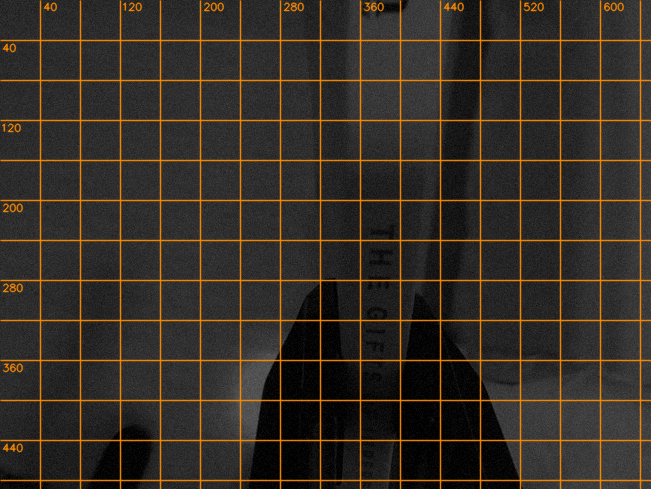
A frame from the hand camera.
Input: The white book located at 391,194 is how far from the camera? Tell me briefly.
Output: Roughly 58 mm.
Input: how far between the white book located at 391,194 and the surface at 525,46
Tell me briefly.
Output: It's about 557 mm.
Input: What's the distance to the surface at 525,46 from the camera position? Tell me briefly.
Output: The depth is 504 mm.
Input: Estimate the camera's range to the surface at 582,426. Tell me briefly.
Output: The camera is 279 mm from the surface at 582,426.
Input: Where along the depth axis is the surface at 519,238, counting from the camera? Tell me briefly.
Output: The surface at 519,238 sits about 437 mm away.
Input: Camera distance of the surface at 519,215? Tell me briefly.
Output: That's 446 mm.
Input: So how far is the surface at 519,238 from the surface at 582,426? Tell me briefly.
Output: It comes to 207 mm.
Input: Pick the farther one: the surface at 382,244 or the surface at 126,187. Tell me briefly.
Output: The surface at 126,187 is deeper.
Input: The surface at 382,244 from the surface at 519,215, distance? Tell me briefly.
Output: My estimate is 436 mm.
